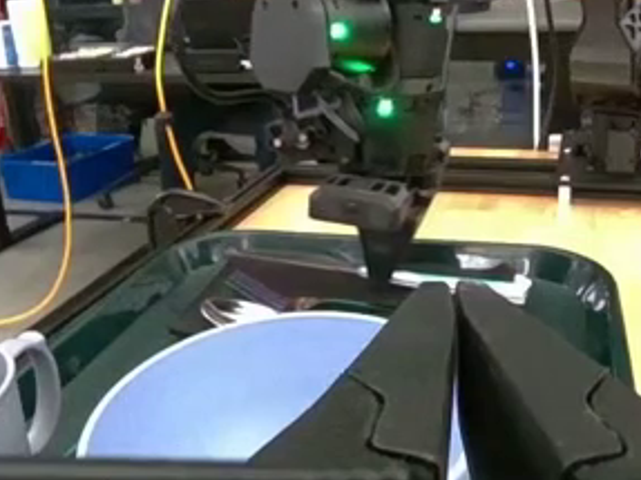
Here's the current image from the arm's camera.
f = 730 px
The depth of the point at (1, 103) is 378.9 centimetres.
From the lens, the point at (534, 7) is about 105.8 centimetres away.
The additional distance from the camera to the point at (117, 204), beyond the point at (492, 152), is 257.3 centimetres.
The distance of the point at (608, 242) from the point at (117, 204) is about 305.9 centimetres.
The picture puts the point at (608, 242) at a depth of 60.7 centimetres.
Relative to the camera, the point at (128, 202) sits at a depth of 344.0 centimetres.
